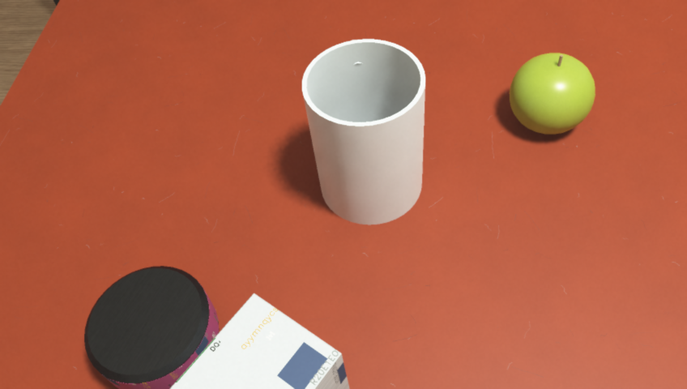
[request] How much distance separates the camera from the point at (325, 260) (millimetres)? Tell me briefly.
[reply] The depth is 463 mm.
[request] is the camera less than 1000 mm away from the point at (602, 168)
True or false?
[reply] true
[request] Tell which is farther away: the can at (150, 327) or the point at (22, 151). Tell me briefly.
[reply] I think the point at (22, 151).
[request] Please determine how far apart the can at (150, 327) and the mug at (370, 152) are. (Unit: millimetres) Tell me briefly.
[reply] Estimated: 187 mm.
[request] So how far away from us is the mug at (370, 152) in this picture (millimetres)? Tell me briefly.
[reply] 408 mm.
